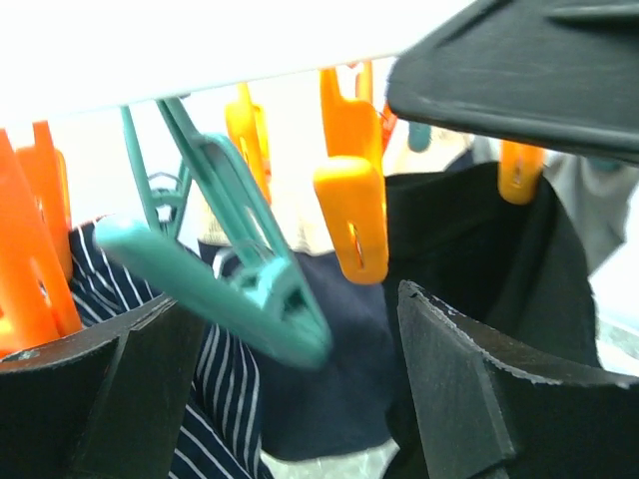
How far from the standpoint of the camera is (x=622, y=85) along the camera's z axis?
2.90 inches

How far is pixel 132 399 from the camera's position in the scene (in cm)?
9.0

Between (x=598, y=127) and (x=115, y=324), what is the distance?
115 millimetres

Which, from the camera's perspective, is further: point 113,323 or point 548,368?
point 113,323

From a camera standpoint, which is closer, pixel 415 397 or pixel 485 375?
pixel 485 375

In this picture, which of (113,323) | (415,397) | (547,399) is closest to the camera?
(547,399)

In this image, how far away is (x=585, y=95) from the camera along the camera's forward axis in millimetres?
76

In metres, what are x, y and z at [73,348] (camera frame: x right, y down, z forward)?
(-0.050, 0.022, 0.079)

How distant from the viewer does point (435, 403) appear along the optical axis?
10.1 cm

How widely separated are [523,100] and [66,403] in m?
0.104

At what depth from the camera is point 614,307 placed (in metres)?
0.645

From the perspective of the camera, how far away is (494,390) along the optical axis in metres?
0.068

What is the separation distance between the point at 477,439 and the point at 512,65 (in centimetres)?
7.6

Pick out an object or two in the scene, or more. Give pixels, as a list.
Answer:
- dark striped garment (215, 384)
- orange peg (519, 170)
- teal peg (250, 289)

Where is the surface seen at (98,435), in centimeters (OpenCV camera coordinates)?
(-4.3, 3.8, 7.6)

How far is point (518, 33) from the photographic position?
8.0cm

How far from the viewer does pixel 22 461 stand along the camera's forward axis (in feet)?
0.202
